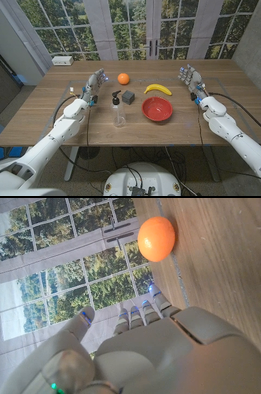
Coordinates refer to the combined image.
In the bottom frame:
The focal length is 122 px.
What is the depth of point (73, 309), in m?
0.519
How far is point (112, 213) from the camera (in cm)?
56.4
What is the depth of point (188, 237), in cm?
19.7
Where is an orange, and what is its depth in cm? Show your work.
Pixel: (156, 238)
Endpoints: (137, 239), (175, 239)
Size in the image = 175 - 137 = 38 px
Real size ≈ 7.0 cm
Depth = focal length × real size / size in the image = 122 × 7.0 / 38 = 22.5 cm
